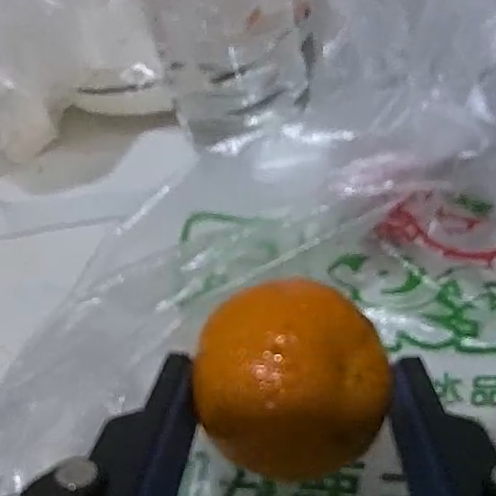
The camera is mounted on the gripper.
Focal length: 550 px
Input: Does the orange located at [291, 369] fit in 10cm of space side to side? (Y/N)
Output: Y.
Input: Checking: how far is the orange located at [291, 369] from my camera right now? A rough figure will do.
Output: 10cm.
